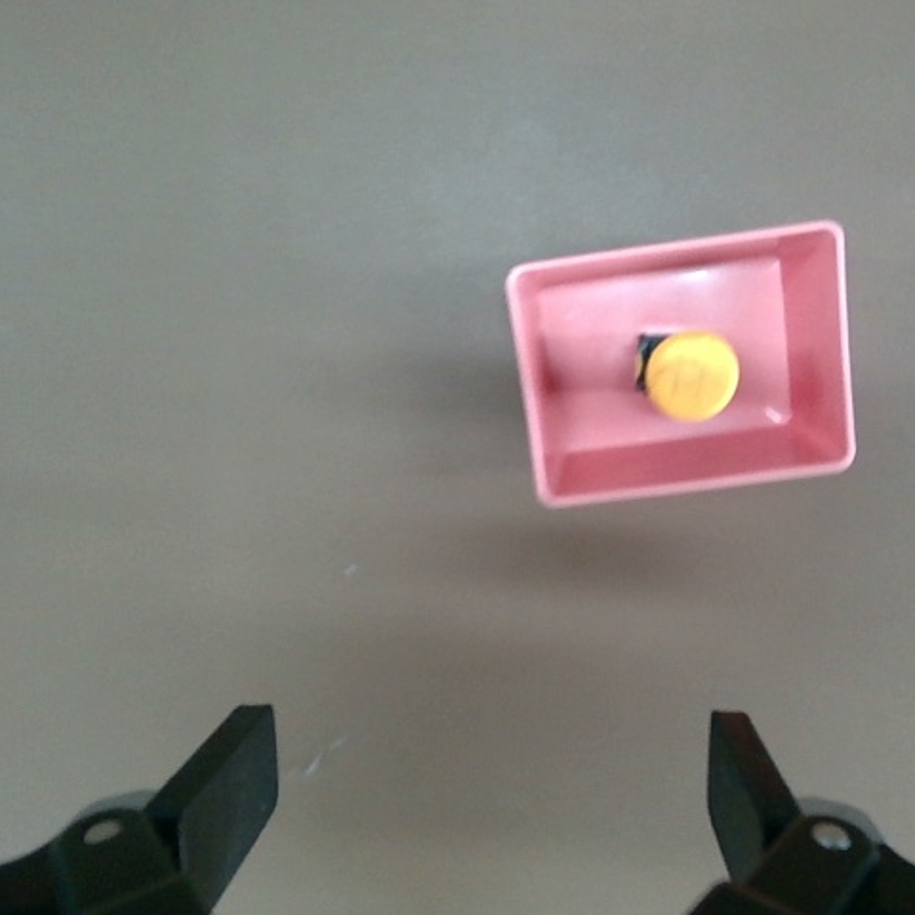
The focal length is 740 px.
In the end effector frame, what up/down move lines me up with the yellow button near x=691, y=374? Reply in plain English. Shift 8 cm up to line up.
In the end effector frame, what up/down move lines me up with the pink bin near x=563, y=429? Reply in plain English. Shift 5 cm up to line up.
Is the pink bin near x=563, y=429 located on the left relative to the gripper in this image? True or false? False
Exercise: find the lateral displacement from the fingertips to the yellow button near x=691, y=374. Reply in plain English. Roughly 7 cm to the right.
